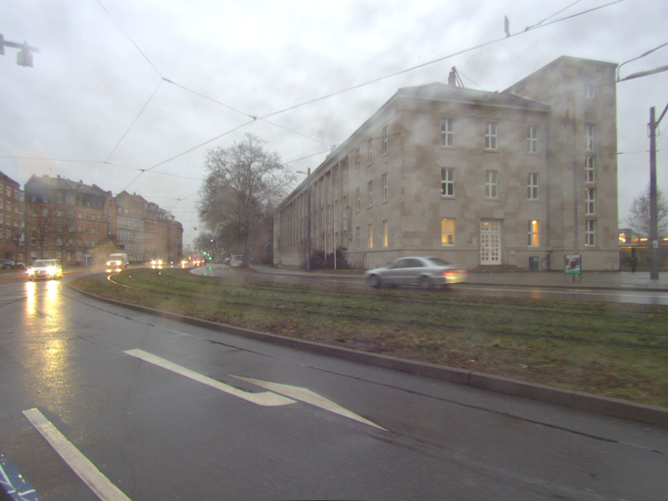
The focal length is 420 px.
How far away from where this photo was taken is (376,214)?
110 feet

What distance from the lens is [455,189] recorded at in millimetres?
30133

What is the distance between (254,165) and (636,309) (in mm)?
46647

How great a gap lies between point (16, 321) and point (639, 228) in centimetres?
8389

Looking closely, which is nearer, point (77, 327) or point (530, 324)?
point (530, 324)

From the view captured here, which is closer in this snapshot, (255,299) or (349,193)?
(255,299)

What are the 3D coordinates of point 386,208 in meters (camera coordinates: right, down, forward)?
(3.96, -3.05, 31.67)

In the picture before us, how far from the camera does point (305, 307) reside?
449 inches

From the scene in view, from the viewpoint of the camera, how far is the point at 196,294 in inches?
646

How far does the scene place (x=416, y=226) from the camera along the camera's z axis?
2923cm

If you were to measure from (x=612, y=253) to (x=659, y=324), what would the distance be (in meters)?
27.4

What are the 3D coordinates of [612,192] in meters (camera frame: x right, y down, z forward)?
(20.98, -4.25, 31.93)

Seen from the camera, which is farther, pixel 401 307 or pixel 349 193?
pixel 349 193

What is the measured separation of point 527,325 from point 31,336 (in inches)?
379

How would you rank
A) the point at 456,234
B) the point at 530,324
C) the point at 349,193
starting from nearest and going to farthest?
the point at 530,324
the point at 456,234
the point at 349,193

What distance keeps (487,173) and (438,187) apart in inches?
197

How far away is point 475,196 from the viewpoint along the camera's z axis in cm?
3048

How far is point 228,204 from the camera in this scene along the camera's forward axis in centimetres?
4776

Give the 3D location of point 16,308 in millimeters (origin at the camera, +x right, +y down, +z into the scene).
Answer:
(-10146, 1797, 13078)

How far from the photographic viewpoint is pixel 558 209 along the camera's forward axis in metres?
31.3

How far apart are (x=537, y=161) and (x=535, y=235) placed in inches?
215

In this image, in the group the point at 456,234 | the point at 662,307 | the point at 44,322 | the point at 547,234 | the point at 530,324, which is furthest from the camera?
the point at 547,234

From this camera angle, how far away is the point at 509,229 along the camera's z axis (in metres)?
31.1
